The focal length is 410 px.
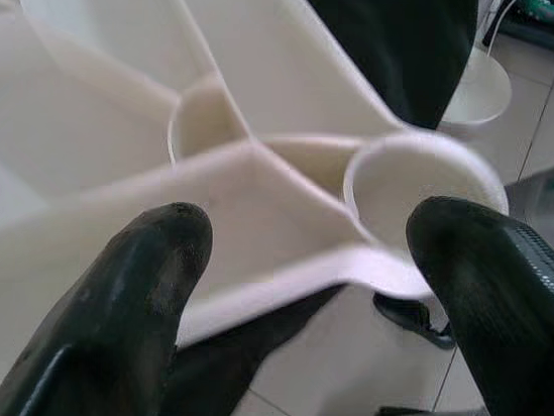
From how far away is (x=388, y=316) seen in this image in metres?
0.888

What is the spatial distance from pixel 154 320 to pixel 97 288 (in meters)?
0.011

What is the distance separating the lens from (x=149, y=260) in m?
0.070

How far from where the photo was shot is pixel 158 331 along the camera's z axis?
0.228ft

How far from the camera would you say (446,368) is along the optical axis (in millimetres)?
857

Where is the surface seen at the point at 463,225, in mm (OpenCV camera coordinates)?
(37, 3, 81)

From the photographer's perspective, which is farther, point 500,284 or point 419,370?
point 419,370

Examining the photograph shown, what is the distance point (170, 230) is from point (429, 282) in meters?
0.060

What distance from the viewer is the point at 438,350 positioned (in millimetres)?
868

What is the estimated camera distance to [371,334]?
88.1 cm

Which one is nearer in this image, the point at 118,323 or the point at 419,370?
the point at 118,323

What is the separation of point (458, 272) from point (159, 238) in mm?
58

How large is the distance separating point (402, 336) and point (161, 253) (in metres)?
0.895

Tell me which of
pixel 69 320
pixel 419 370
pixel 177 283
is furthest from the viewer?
pixel 419 370

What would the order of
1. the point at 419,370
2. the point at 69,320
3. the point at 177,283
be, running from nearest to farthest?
the point at 69,320, the point at 177,283, the point at 419,370

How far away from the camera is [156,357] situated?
0.069 metres

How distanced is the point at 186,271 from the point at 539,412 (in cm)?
6.5

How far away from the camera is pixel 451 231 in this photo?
0.084 metres

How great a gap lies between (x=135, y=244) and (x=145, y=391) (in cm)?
2.4

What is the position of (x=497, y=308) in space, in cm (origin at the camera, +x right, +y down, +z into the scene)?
(3.6, 1.6, 6.7)

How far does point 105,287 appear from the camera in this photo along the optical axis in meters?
0.062

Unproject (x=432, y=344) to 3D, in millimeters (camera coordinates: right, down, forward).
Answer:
(330, 290, 871)
